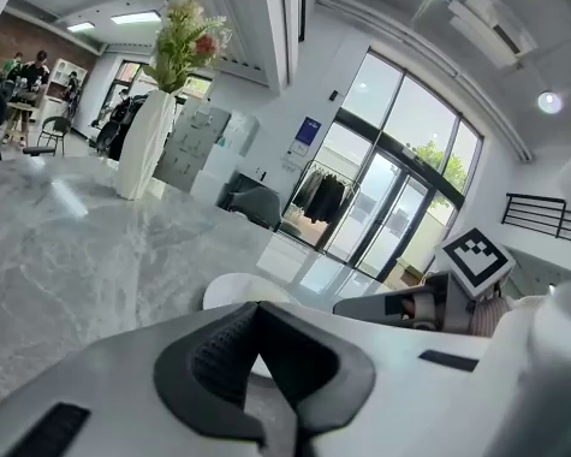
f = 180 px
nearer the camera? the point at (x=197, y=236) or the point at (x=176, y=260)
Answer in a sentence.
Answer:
Pretty sure it's the point at (x=176, y=260).
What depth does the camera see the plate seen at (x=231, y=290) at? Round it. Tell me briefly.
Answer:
0.2 m or so.
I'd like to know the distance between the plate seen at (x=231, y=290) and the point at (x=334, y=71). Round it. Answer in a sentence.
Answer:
It's about 4.0 m.
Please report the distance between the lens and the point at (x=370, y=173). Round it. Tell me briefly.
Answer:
Looks like 3.4 m.
